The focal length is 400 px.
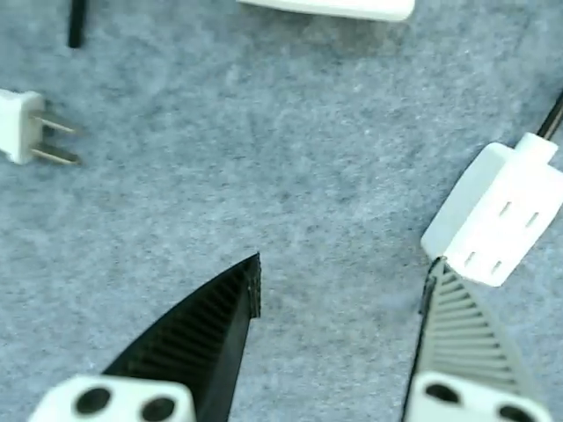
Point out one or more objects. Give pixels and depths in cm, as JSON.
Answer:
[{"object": "loose two-prong plug", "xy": [18, 127], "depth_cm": 13.1}, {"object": "white outlet socket", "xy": [497, 215], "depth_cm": 13.7}]

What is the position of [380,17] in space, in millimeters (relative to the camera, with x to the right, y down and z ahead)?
(25, -49, 102)

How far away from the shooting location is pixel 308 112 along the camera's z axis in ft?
0.446

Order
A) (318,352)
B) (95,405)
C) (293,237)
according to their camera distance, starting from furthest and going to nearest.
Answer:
(318,352) → (293,237) → (95,405)

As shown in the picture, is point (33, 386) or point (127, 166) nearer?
point (127, 166)

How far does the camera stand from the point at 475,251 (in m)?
0.144

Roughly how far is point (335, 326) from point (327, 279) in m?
0.030

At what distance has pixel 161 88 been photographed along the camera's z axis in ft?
0.431

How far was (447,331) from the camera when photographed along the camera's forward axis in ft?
0.301

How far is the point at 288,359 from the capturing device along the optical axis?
0.202 meters

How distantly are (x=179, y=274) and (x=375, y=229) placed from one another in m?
0.086

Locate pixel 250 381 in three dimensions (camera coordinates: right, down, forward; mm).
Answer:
(-17, 90, 211)

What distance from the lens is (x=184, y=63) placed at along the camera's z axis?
0.128 metres

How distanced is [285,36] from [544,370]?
214mm

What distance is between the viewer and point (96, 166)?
0.479ft

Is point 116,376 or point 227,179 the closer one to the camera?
point 116,376

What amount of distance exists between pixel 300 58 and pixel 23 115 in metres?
0.093

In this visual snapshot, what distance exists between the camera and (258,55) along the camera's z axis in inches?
4.98
